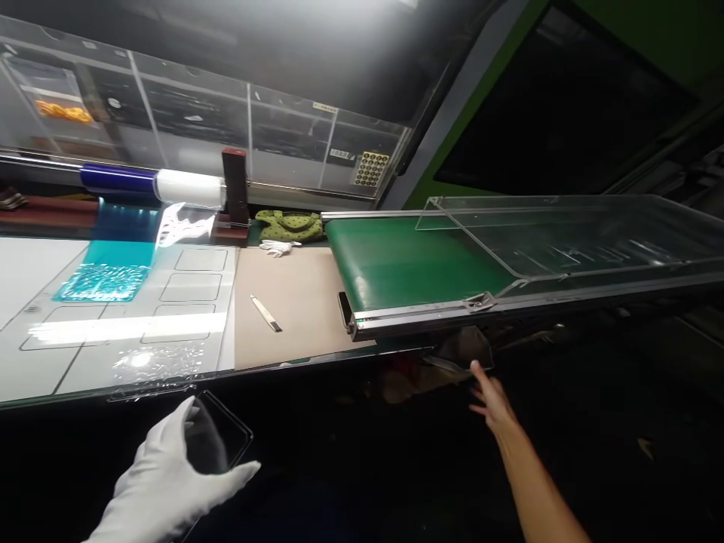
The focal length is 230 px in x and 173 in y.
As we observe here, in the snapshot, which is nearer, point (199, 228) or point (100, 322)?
point (100, 322)

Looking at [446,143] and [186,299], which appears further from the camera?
[446,143]

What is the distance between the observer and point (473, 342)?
904mm

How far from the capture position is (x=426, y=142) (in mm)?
799

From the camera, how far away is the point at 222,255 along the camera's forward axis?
68.7 centimetres

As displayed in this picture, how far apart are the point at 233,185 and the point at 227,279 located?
1.099ft

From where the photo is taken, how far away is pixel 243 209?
0.678 m

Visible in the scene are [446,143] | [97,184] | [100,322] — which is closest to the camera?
[100,322]

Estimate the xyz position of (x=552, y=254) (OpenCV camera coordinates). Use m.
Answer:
(0.513, -0.060, 0.647)

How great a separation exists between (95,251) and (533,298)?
103.1cm

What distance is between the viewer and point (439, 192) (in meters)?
1.011

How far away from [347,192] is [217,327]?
28.46 inches

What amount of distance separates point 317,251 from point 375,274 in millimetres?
365

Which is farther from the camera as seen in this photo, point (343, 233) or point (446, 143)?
point (446, 143)

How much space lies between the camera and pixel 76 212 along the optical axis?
0.562 m

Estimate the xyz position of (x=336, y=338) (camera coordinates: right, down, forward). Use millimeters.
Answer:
(-64, 218, 570)

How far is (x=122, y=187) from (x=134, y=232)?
0.142 m

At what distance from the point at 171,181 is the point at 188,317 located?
45.0 cm

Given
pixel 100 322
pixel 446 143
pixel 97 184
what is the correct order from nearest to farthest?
pixel 100 322 → pixel 97 184 → pixel 446 143

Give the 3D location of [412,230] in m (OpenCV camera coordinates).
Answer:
(0.142, -0.153, 0.666)

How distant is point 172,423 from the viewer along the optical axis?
0.245 m

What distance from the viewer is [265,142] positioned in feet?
2.135

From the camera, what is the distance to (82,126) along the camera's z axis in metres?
0.517
